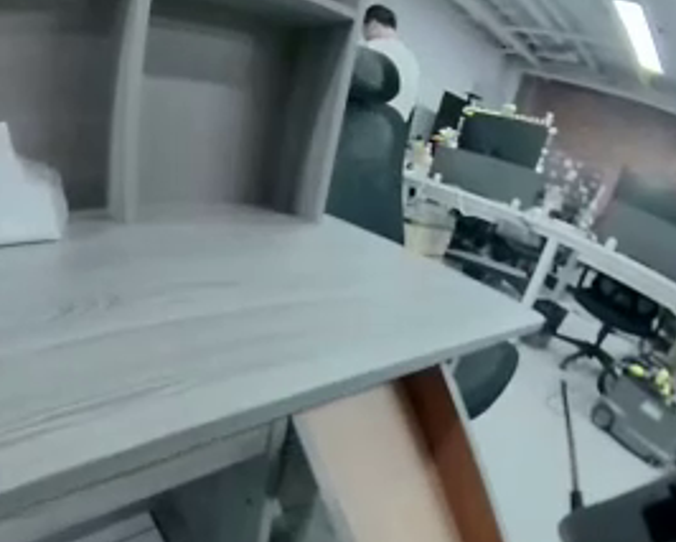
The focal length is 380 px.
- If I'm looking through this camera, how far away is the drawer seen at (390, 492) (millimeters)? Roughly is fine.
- About 320 millimetres.
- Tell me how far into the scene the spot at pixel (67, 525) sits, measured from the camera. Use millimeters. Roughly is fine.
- It's about 147 millimetres away.
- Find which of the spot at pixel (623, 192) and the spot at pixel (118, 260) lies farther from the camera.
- The spot at pixel (623, 192).
